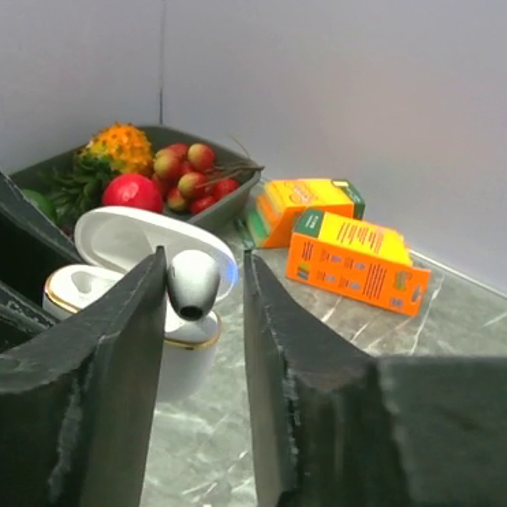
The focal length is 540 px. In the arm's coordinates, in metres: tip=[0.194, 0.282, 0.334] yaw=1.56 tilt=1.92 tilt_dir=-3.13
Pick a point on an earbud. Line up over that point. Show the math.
Earbud: pixel (194, 283)
Spot straight below the gripper: (199, 315)
Error right in the image: about -0.002 m
Error up in the image: about -0.016 m (measured parallel to the ground, though from here the point appears above the landing spot)
Image right, in the arm's axes = (cos(yaw), sin(yaw)) = (cos(1.56), sin(1.56)) = (0.011, 1.000)
Image up, in the arm's axes = (-sin(yaw), cos(yaw)) = (-1.000, 0.011)
Move = error right * image right + error up * image up = -0.002 * (0.011, 1.000) + (-0.016) * (-1.000, 0.011) = (0.016, -0.002) m
New position = tip + move = (0.194, 0.282) + (0.016, -0.002) = (0.210, 0.280) m
Length of the move = sqrt(0.016^2 + (-0.002)^2) = 0.016 m
Lined up already (within 0.02 m)? 0.016 < 0.02, so yes
